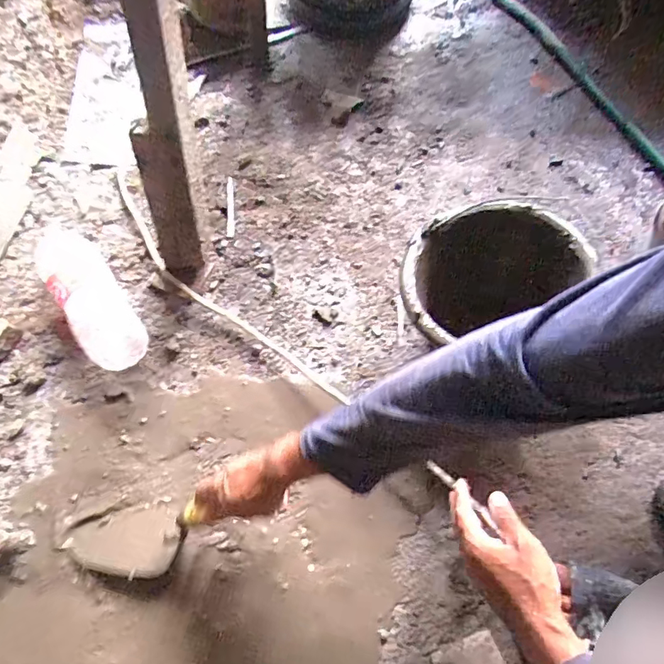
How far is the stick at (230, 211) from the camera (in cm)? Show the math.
Opposite edges: (231, 177), (230, 238)
Real size ≈ 11.9 cm
Size in the image = √((231 − 230)² + (238 − 177)²) = 61 px
Focal length ≈ 470 px
Depth = focal length × real size / size in the image = 470 × 11.9 / 61 = 91.7 cm
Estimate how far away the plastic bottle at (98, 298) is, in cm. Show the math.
Opposite edges: (49, 229), (129, 367)
Real size ≈ 27.1 cm
Size in the image = √((129 − 49)² + (367 − 229)²) = 160 px
Depth = focal length × real size / size in the image = 470 × 27.1 / 160 = 79.6 cm
